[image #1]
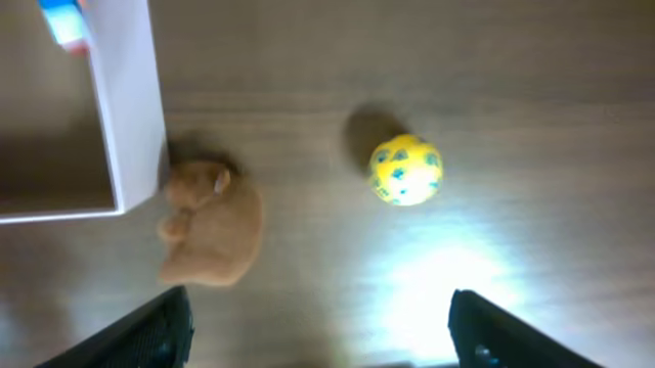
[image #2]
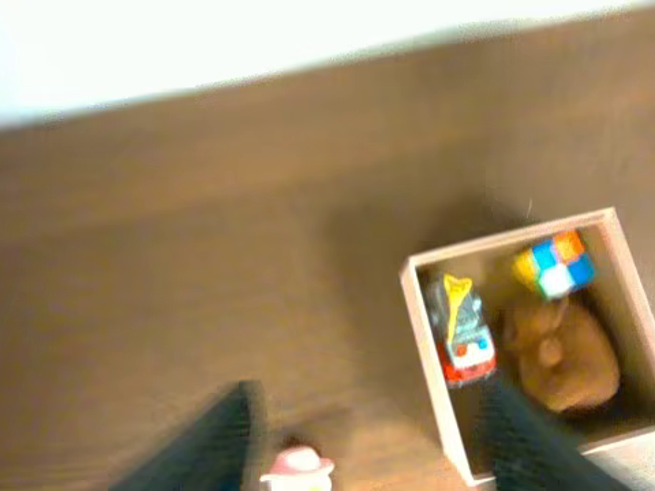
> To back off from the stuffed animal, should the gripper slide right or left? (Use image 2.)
Left.
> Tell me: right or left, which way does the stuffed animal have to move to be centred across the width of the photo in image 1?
Right.
